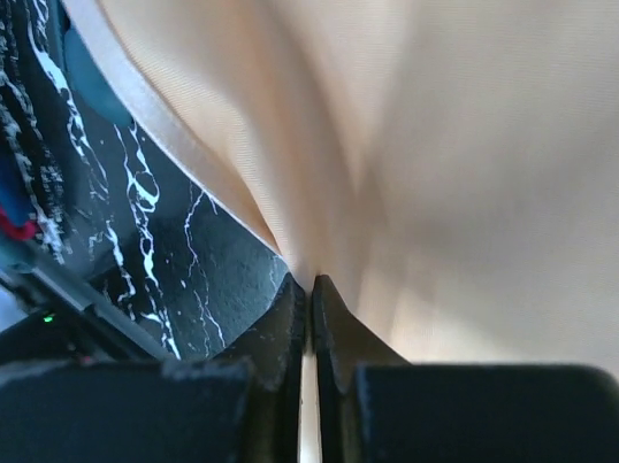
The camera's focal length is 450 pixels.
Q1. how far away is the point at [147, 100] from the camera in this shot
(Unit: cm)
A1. 13.2 centimetres

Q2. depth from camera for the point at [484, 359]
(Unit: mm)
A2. 145 millimetres

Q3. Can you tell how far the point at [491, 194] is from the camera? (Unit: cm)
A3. 11.8 centimetres

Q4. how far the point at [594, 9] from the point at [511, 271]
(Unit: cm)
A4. 6.7 centimetres

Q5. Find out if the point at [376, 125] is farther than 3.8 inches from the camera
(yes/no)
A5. yes

